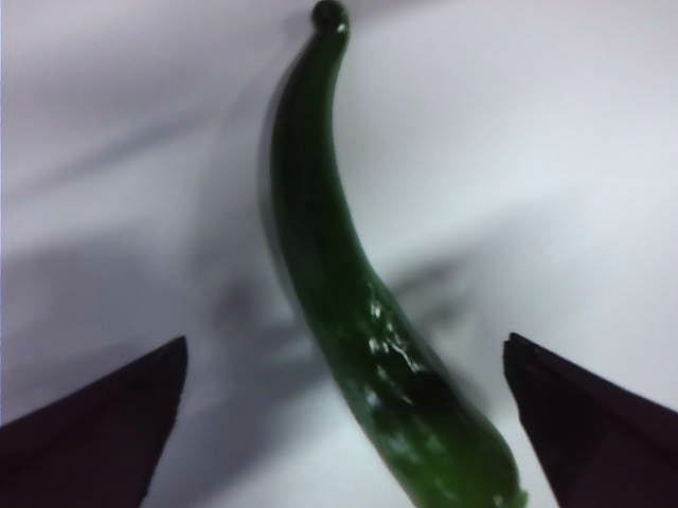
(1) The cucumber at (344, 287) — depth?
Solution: From the lens, the cucumber at (344, 287) is about 0.134 m away.
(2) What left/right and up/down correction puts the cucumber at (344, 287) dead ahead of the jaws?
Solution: The alignment correction needed for the cucumber at (344, 287) in the gripper frame is 0.001 m left and 0.016 m up.
